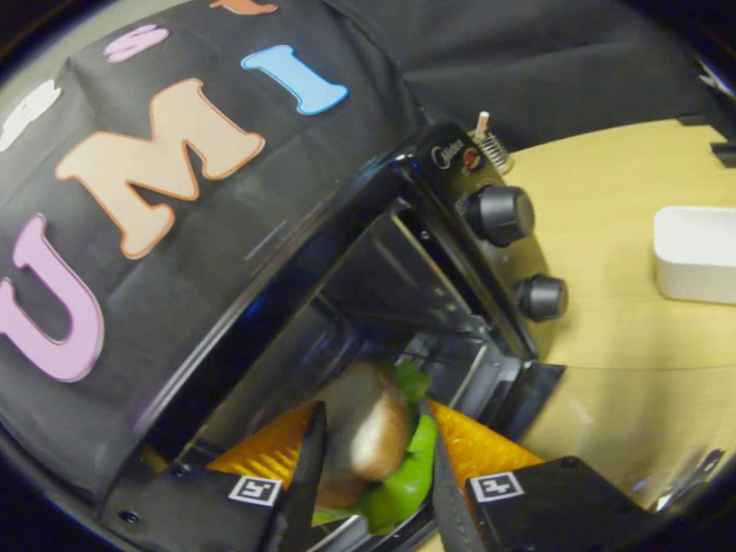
please estimate depth for point (172, 225)
(A) 135.6 centimetres (B) 23.0 centimetres (C) 75.1 centimetres (D) 41.6 centimetres
=> D
Give me the range from the camera to point (135, 254).
(A) 38.1 centimetres (B) 63.2 centimetres
=> A
So how far away from us is point (575, 178) in this picture?
(A) 11.1 centimetres (B) 34.5 centimetres (C) 19.6 centimetres
=> B
Of point (153, 215) and point (249, 473), which has the smaller depth?
(A) point (153, 215) (B) point (249, 473)
=> B
From where this photo was taken, how far away is point (591, 349)?
(A) 27.2 centimetres (B) 17.1 centimetres
=> B
How far is point (619, 296) from where the picture was taken?
(A) 11.9 centimetres (B) 18.1 centimetres (C) 7.8 centimetres (D) 5.1 centimetres
=> B
